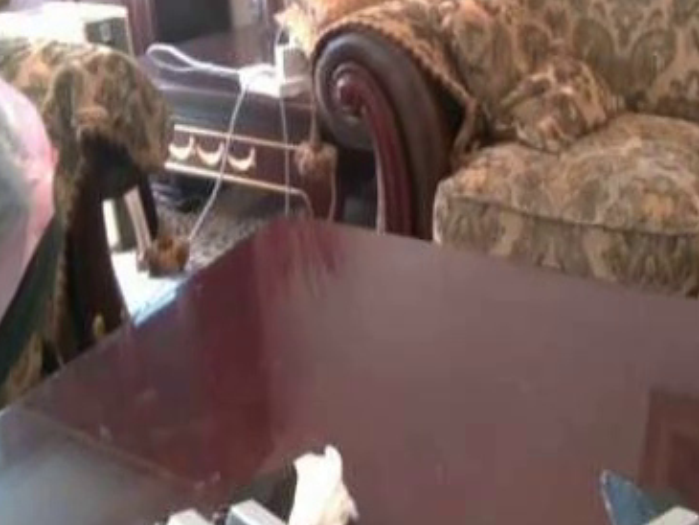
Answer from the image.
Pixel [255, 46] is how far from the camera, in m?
roughly 2.097 meters
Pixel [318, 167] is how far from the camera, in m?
roughly 1.526 meters
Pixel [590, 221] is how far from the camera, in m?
roughly 1.153 meters
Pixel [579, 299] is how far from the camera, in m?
roughly 0.771 meters
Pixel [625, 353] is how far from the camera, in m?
roughly 0.672 meters
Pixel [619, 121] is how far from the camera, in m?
roughly 1.499 meters
